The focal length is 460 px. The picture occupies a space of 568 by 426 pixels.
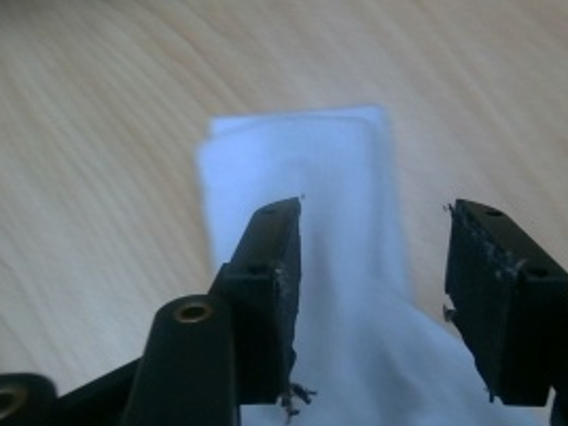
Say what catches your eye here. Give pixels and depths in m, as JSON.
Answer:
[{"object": "white cloth", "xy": [327, 219], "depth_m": 0.179}]

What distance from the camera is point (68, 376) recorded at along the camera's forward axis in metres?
0.166

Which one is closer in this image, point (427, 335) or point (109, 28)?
point (427, 335)

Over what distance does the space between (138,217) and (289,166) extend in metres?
0.062

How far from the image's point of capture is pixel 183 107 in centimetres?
20.3

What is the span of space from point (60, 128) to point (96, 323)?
8.5cm

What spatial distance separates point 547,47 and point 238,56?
0.478ft

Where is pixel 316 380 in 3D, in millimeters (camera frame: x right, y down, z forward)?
(12, 59, 161)

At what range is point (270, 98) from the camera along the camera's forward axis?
20.3cm

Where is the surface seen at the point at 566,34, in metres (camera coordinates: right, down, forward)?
(0.136, -0.086, 0.209)

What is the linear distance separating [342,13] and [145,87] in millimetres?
98

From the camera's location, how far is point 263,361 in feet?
0.248

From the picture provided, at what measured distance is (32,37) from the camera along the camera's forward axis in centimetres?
22.1

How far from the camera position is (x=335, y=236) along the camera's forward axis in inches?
6.92

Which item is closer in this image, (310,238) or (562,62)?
(310,238)

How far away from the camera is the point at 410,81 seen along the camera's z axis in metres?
0.204

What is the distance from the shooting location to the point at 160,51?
0.705ft
